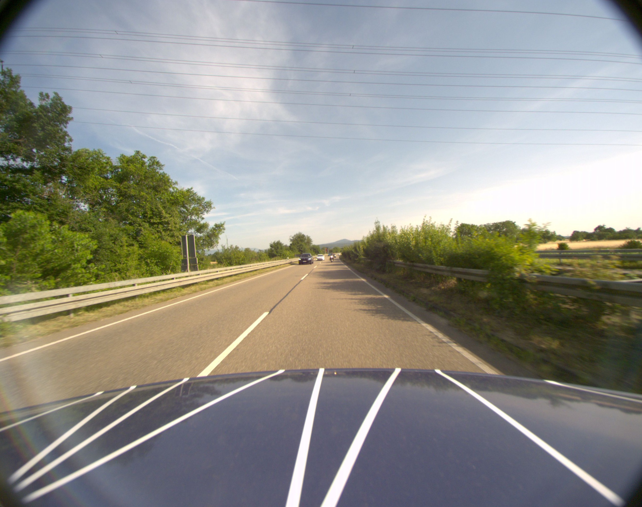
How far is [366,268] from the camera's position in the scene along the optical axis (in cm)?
1991

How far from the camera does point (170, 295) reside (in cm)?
947

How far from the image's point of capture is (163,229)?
27709mm

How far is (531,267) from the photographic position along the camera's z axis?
433cm

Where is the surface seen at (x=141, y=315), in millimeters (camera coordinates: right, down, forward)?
(-5615, 1835, 7017)

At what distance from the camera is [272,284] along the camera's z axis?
42.4 feet

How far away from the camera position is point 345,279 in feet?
46.4

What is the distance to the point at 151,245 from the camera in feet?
48.9

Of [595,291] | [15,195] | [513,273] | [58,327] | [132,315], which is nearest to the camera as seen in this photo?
[595,291]

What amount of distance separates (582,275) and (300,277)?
13.7 meters

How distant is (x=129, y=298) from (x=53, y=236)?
454cm

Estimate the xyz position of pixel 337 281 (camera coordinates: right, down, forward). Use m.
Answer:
(0.88, 1.49, 13.19)

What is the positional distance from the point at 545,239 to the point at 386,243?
8734 millimetres

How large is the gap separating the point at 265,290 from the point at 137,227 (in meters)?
24.8

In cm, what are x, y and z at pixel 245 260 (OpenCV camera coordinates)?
(-988, 57, 2907)

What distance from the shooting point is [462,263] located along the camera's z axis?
6.06 m

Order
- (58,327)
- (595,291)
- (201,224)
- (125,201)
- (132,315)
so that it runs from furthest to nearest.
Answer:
(201,224) > (125,201) > (132,315) > (58,327) > (595,291)

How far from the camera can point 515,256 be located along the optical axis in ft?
16.0

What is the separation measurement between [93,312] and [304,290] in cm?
712

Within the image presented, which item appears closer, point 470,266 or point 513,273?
point 513,273

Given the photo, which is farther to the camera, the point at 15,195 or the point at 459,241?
the point at 15,195

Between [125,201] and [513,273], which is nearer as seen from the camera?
[513,273]

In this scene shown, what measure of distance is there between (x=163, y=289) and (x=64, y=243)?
4.81 m
